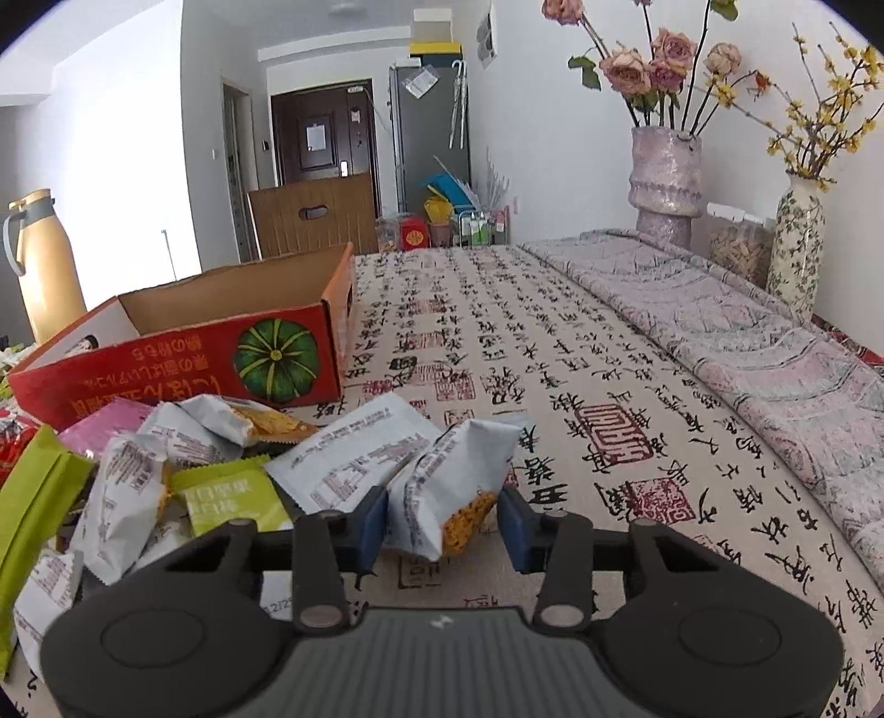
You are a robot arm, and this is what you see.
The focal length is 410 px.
The depth of the small white snack packet at pixel column 448, row 486 relative to the open red cardboard box at pixel column 166, row 370, from the camera's perspective: closer.
To place the small white snack packet at pixel column 448, row 486 at the lime green packet at pixel column 232, row 497, the robot would have to move it horizontally to the left in the image.
toward the open red cardboard box at pixel column 166, row 370, the camera-relative depth direction for the lime green packet at pixel column 232, row 497: farther
The small white snack packet at pixel column 448, row 486 is the target; the vertical direction the open red cardboard box at pixel column 166, row 370 needs to travel in the image is down.
The open red cardboard box at pixel column 166, row 370 is placed, relative to the small white snack packet at pixel column 448, row 486, to the left in this shot.
Sliding the lime green packet at pixel column 232, row 497 over to the open red cardboard box at pixel column 166, row 370 would move it in the image in this vertical direction: up.
